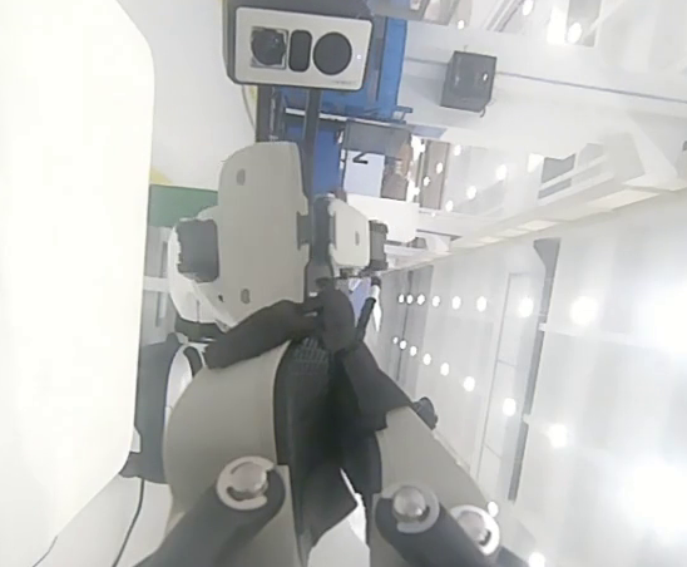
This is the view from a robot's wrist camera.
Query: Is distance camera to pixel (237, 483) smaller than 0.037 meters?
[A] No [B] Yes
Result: [A]
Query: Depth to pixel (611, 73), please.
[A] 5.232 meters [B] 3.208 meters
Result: [A]
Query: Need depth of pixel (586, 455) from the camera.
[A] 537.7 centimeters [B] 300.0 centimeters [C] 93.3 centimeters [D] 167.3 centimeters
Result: [A]
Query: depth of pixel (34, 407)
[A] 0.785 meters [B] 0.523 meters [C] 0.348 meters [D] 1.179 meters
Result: [B]
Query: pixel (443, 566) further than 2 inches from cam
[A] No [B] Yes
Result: [B]
